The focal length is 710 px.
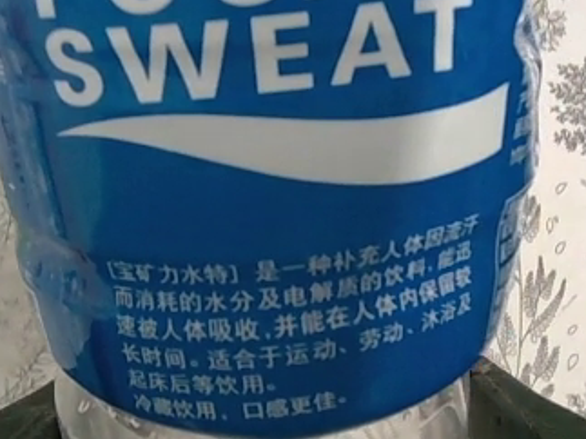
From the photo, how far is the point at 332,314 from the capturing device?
5.9 centimetres

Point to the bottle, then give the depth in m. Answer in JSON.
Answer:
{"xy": [260, 135], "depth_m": 0.055}

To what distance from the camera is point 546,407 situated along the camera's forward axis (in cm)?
10.2

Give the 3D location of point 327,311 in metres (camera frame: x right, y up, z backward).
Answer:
(0.003, -0.008, -0.059)

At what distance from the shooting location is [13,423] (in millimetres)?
94

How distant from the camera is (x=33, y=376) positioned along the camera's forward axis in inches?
12.96

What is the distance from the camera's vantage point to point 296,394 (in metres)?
0.062

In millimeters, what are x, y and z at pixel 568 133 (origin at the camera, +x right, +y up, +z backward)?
(115, 36, -299)

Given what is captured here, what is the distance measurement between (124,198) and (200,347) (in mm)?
14

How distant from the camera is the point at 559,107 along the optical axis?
11.79 inches

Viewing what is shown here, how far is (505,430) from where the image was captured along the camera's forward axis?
0.099 meters

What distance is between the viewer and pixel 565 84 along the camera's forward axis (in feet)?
0.983

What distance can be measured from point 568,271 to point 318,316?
0.263 m
